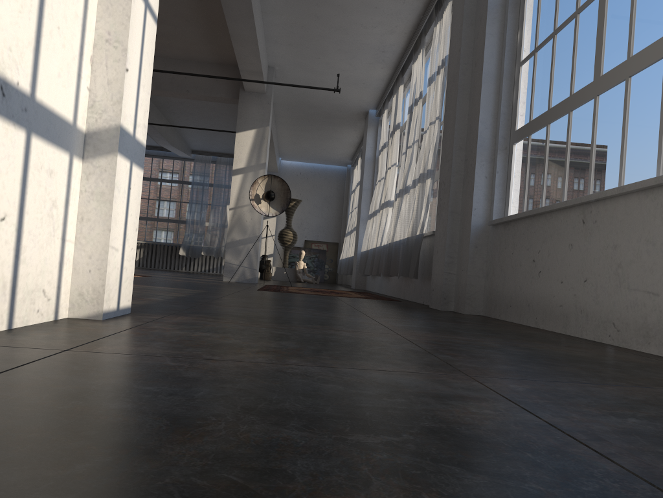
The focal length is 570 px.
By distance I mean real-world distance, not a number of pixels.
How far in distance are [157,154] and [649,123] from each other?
1798 centimetres

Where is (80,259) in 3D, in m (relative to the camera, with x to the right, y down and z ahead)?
(-1.12, -0.01, 2.32)

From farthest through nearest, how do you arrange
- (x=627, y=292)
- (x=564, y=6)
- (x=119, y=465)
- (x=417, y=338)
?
(x=564, y=6) > (x=627, y=292) > (x=417, y=338) > (x=119, y=465)

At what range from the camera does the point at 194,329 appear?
2.25 meters

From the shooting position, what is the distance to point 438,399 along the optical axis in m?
1.27

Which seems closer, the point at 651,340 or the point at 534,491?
the point at 534,491

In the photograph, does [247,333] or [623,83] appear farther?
[623,83]

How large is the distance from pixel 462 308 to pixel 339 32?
537cm

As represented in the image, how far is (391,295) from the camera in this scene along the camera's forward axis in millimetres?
9247

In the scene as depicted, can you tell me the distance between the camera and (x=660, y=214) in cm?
281

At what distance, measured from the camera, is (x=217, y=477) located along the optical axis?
0.69 metres

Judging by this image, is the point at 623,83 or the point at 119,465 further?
the point at 623,83

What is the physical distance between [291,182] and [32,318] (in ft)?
57.9

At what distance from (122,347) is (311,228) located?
17.8 m

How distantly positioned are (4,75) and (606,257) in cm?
297

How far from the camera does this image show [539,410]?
48.7 inches

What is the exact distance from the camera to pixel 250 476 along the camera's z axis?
705 millimetres

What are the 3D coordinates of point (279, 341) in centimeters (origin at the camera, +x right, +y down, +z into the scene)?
(-28, 29, 209)

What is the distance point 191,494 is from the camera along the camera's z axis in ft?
2.09

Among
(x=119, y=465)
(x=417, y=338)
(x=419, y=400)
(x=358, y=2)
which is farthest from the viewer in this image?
(x=358, y=2)

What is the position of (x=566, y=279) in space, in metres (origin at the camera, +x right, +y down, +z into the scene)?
(1.37, 0.12, 3.73)

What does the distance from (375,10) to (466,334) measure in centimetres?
625

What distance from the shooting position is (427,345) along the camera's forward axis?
2.36m
